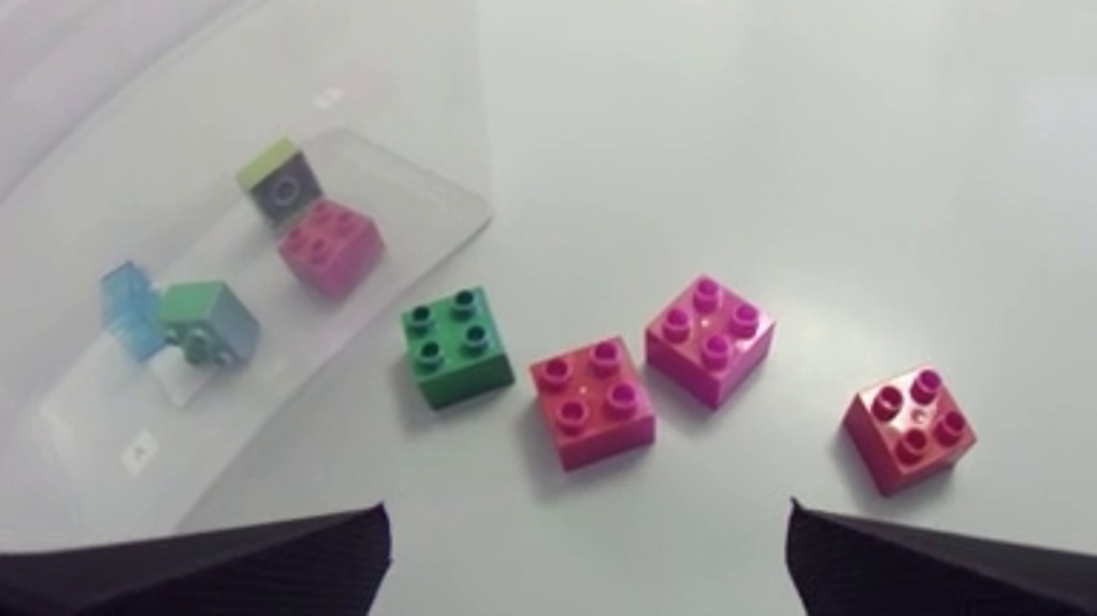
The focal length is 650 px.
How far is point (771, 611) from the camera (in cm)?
17.7
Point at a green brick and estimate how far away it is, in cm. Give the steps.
Location: (456, 350)
Edges: (437, 298), (469, 396)
Size in pixels = sqrt((469 - 437)^2 + (396 - 298)^2) = 103 px
Real size ≈ 3.7 cm
Depth = focal length * real size / size in pixels = 650 * 3.7 / 103 = 23.3 cm
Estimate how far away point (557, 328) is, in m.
0.239
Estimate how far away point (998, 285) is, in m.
0.231
